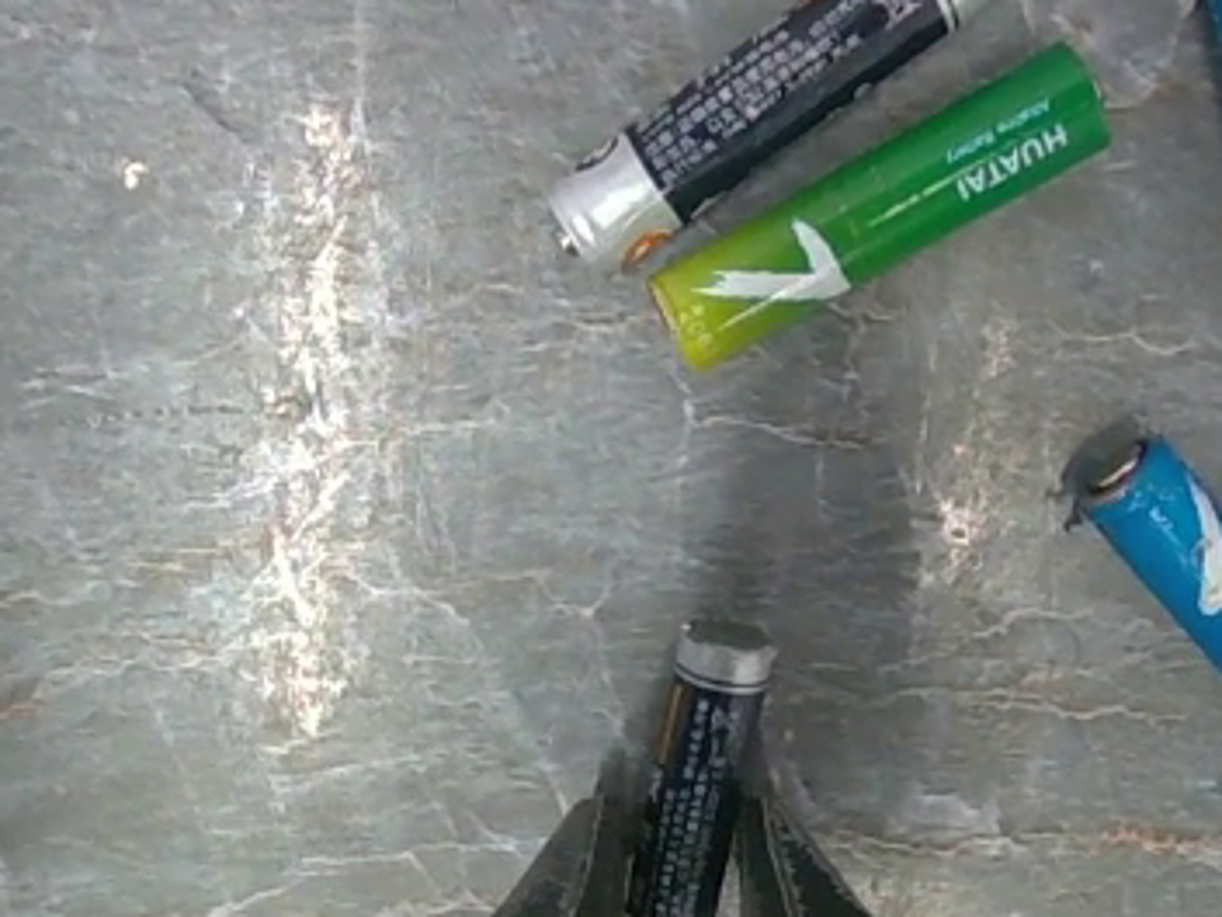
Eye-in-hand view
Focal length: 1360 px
[INFO] less depth (the small dark battery at (723,661) vs the green battery at (1032,123)): green battery
[INFO] length of the green battery at (1032,123) (mm): 42
[INFO] the small dark battery at (723,661)–the green battery at (1032,123) distance (mm): 57
